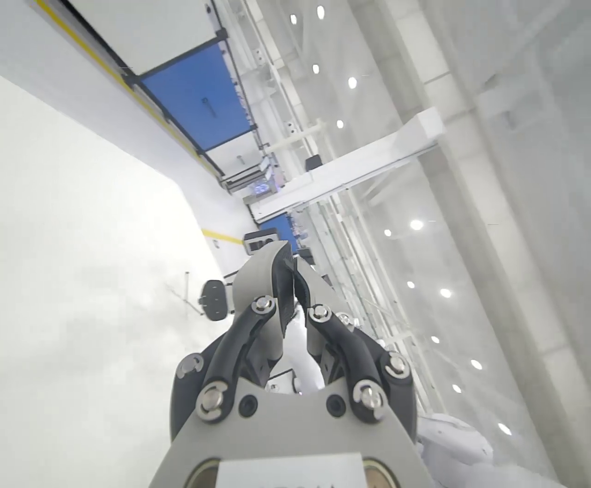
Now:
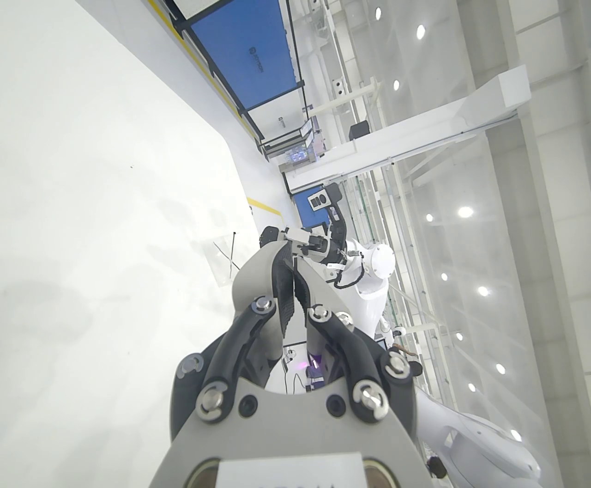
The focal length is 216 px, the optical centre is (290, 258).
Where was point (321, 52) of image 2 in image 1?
[271, 99]
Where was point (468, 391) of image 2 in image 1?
[453, 392]
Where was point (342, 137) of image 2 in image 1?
[300, 168]
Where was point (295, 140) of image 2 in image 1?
[255, 174]
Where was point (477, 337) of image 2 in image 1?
[450, 337]
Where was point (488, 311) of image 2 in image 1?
[454, 312]
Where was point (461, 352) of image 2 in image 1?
[439, 355]
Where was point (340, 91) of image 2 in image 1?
[293, 130]
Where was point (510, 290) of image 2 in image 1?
[468, 289]
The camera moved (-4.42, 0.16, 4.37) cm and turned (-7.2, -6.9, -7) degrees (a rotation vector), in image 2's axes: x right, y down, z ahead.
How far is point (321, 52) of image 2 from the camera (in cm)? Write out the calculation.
In image 1: (271, 99)
Lens distortion: too large to triangulate
Depth by eye ≈ 356.9 cm
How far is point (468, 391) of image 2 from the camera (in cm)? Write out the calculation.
In image 1: (453, 392)
Lens distortion: too large to triangulate
Depth by eye ≈ 386.0 cm
